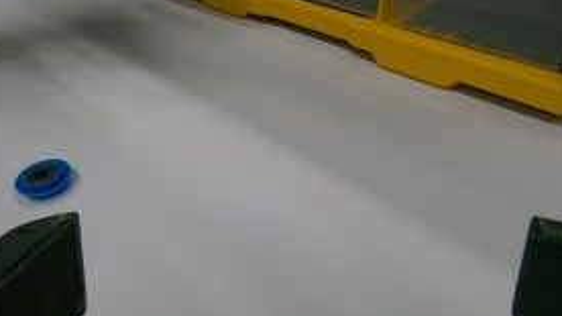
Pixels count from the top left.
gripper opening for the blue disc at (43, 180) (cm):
3
